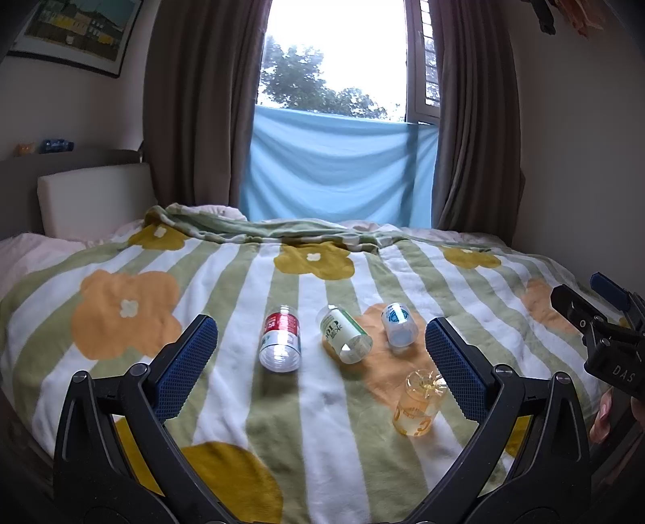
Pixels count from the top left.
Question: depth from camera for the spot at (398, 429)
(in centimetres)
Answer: 24.9 centimetres.

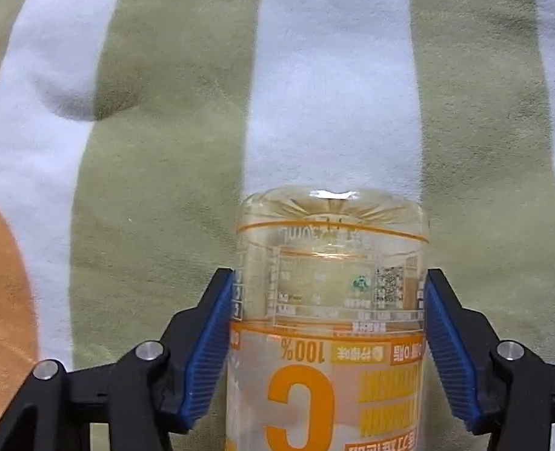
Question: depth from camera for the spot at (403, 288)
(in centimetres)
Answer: 9.4 centimetres.

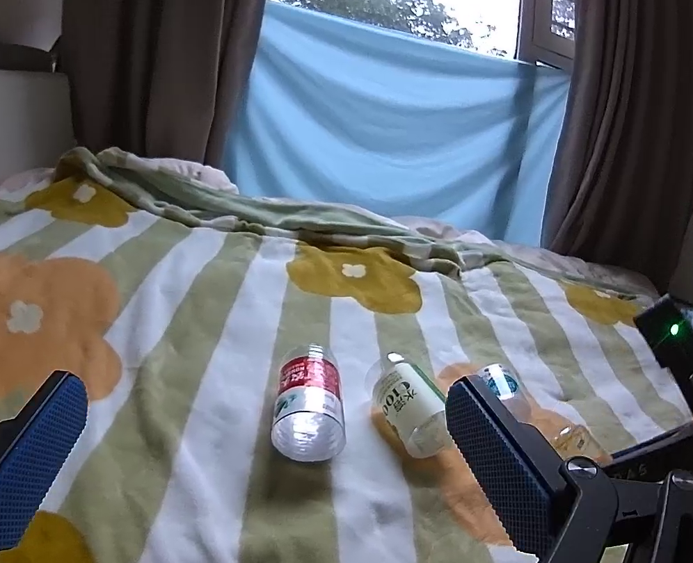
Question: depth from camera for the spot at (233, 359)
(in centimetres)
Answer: 45.4 centimetres.

